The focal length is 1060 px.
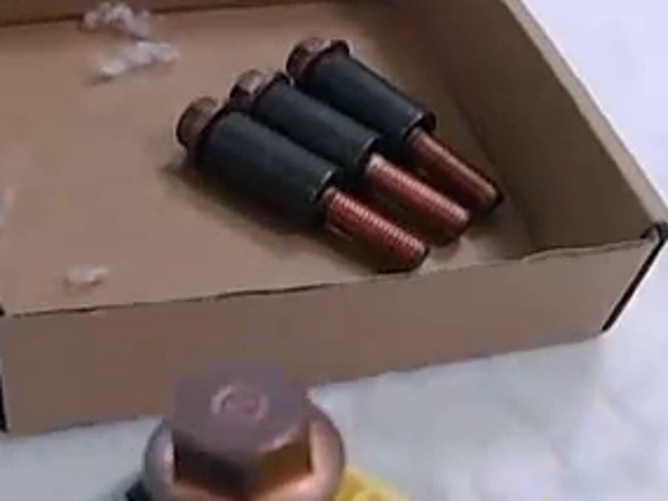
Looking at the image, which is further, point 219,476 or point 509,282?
point 509,282

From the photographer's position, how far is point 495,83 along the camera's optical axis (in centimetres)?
29.1

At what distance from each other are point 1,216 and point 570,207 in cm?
14.0

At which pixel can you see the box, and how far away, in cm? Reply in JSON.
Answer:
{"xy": [308, 335], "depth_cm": 22.6}

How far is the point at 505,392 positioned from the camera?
24.0 cm

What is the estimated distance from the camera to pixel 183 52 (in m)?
0.303

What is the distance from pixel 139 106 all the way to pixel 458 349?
11.1 centimetres

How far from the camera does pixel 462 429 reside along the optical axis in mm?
233

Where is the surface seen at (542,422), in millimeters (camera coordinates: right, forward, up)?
(46, 237, -38)

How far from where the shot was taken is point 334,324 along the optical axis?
0.739 feet

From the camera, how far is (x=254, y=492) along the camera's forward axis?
107mm

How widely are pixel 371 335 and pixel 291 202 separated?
49 mm

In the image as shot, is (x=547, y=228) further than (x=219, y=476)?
Yes

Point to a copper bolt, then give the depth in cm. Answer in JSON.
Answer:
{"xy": [242, 445], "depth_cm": 10.5}

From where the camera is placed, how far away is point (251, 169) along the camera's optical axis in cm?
26.7

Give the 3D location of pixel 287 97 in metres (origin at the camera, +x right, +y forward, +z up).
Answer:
(-0.012, 0.279, 0.040)

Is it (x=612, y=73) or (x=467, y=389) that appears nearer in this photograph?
(x=467, y=389)

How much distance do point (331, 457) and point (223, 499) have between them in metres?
0.013

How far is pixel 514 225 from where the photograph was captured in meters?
0.278
